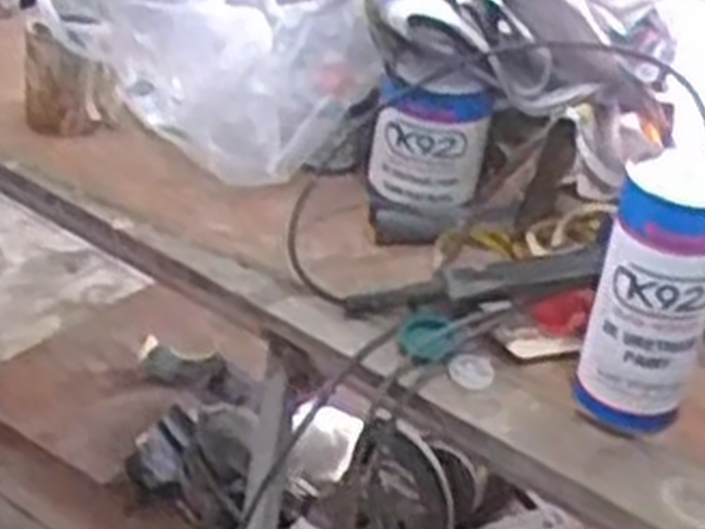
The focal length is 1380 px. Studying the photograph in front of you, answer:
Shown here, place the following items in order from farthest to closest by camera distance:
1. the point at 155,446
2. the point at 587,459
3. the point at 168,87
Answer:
the point at 155,446 > the point at 168,87 > the point at 587,459

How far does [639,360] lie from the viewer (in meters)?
1.009

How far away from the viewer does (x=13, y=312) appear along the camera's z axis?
2172mm

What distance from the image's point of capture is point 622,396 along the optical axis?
1036 millimetres

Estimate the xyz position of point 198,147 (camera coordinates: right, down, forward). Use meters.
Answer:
(-0.145, -0.111, 1.299)

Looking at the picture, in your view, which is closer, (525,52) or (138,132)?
(525,52)

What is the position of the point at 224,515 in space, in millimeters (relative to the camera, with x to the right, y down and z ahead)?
(-137, 268, 1486)

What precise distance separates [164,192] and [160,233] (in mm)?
62

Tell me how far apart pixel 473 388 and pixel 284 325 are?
165 millimetres

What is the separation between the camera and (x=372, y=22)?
130.8 centimetres

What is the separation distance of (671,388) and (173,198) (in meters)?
0.494

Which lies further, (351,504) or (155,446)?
(155,446)

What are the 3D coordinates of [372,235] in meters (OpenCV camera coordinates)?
(0.018, -0.026, 1.231)

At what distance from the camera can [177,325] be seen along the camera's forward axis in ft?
6.254

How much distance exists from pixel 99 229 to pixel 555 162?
0.418 meters

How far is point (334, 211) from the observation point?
1266mm

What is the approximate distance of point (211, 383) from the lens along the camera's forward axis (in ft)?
5.798

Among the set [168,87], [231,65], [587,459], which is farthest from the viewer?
[168,87]

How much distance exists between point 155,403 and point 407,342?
0.721 m

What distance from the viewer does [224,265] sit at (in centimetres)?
119.9

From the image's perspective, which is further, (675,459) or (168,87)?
(168,87)

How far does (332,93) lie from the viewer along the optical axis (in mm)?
1305

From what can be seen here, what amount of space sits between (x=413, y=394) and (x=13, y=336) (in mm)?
1218
